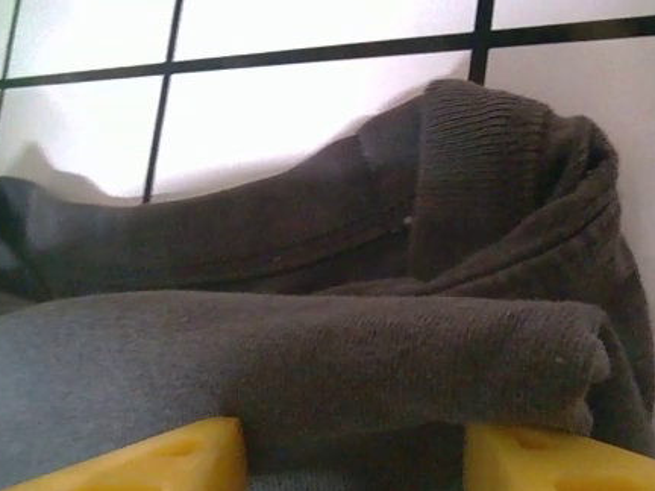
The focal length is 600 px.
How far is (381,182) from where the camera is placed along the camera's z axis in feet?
0.437

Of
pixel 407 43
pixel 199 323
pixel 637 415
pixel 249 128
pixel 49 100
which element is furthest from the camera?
pixel 49 100

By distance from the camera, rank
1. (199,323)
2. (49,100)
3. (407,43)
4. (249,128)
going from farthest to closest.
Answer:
(49,100), (249,128), (407,43), (199,323)

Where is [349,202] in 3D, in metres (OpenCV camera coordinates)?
(0.005, -0.010, 0.138)

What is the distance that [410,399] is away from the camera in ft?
0.288

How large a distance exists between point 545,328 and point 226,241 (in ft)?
0.305

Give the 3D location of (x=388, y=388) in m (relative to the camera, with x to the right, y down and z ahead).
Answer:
(0.009, 0.021, 0.089)

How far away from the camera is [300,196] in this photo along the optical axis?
14.4 centimetres

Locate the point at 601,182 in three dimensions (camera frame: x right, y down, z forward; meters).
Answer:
(0.047, -0.011, 0.101)

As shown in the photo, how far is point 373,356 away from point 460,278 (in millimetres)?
25

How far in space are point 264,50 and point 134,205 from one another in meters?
0.063

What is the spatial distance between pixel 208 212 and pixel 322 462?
79 mm

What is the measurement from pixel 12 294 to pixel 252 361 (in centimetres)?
13.6

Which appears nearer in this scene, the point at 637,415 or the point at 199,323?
the point at 637,415

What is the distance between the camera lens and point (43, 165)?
0.214 metres

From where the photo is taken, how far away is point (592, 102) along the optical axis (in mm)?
111

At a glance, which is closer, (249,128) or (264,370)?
(264,370)

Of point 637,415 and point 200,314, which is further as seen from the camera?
point 200,314

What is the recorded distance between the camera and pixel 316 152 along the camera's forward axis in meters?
0.145

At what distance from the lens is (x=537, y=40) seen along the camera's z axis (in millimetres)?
118

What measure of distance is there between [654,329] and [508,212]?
0.032 m

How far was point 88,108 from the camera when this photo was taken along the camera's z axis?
0.203 metres

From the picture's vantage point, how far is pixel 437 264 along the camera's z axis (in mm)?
117
